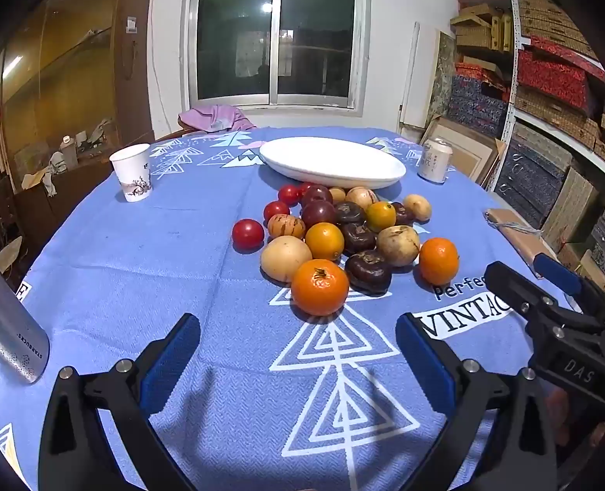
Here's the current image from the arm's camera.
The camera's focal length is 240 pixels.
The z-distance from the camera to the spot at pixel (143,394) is 5.2 cm.
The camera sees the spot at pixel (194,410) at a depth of 11.5 cm.
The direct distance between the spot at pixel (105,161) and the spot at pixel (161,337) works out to 111.3 cm.
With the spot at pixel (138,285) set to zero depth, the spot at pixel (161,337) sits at -3.7 cm.
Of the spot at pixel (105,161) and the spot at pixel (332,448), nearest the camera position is the spot at pixel (332,448).
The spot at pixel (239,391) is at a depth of 13.1 cm.
